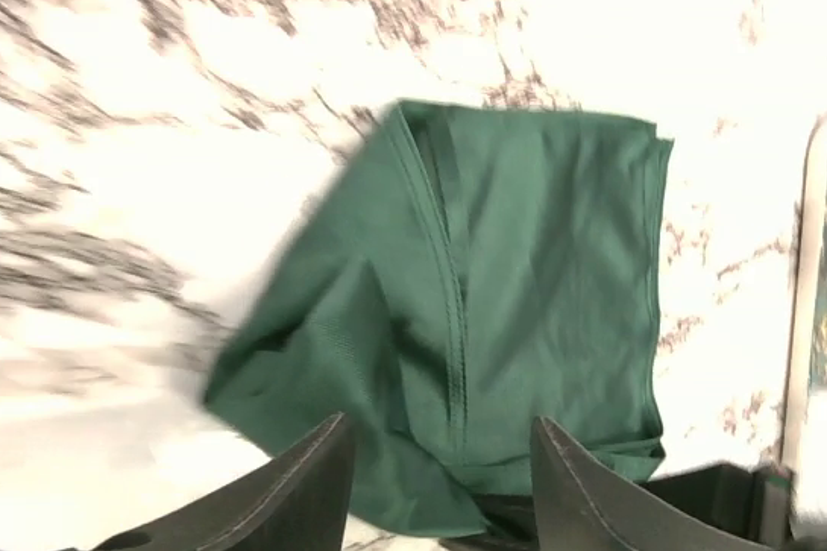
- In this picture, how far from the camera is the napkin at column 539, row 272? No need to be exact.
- roughly 28 centimetres
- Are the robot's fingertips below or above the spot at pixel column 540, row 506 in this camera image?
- above
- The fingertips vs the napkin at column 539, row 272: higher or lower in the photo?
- lower
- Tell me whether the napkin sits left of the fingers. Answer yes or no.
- no
